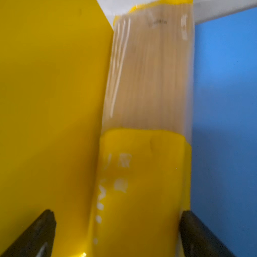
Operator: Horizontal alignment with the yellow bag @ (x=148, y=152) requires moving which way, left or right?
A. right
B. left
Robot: A
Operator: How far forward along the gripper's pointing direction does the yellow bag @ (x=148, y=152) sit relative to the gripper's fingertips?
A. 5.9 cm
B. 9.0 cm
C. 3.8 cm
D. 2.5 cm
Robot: D
